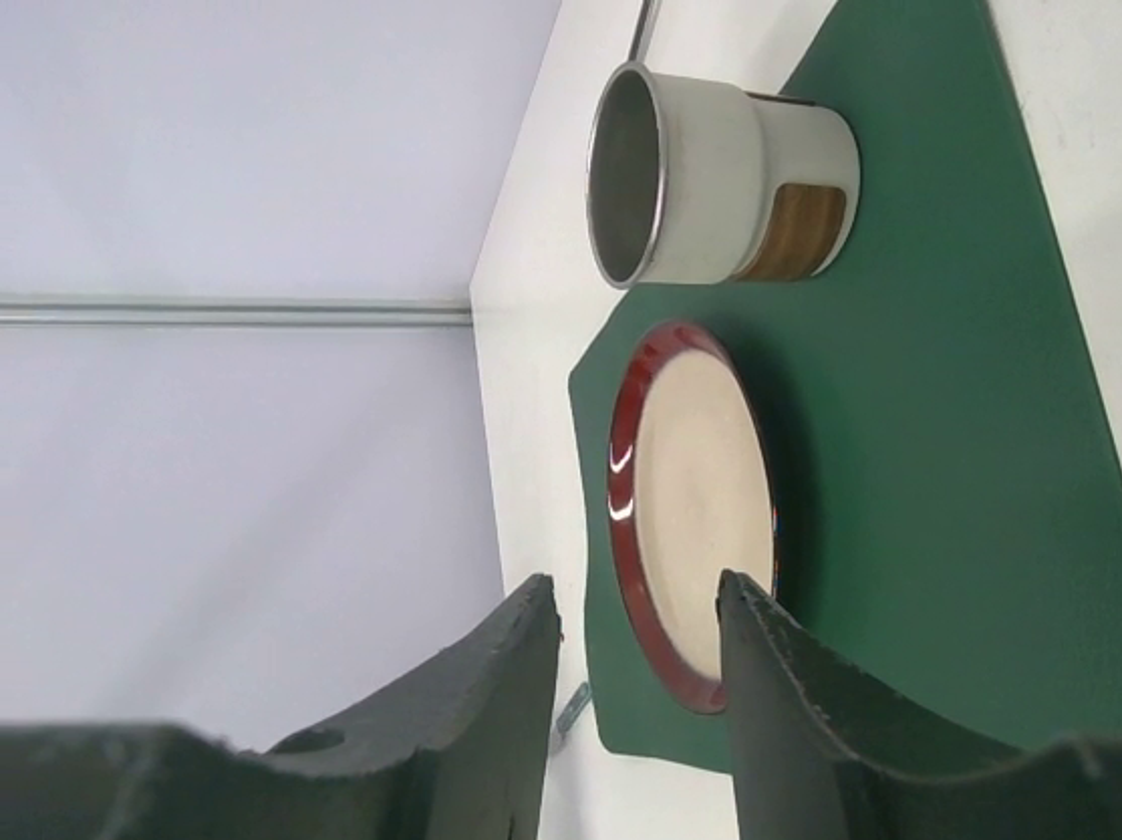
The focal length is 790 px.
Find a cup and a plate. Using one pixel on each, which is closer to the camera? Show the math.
Cup: pixel (718, 182), depth ≈ 26.0 cm
Plate: pixel (691, 508), depth ≈ 41.9 cm
Depths: 26.0 < 41.9
Closer: cup
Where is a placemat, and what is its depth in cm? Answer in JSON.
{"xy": [959, 552], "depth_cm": 25.6}
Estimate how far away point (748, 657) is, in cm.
10.8
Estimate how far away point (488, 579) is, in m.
1.027
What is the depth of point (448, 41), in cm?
62.4
